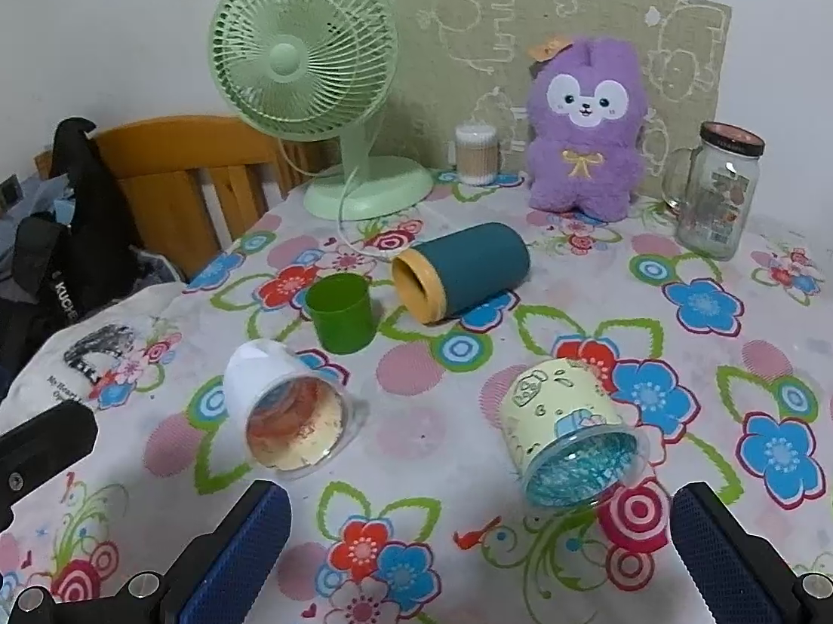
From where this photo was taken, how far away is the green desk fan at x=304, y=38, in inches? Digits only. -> 13.5
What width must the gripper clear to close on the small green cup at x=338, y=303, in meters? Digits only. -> 0.047
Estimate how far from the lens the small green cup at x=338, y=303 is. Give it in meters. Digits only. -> 0.372
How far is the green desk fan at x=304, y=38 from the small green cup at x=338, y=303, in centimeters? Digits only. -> 26.5
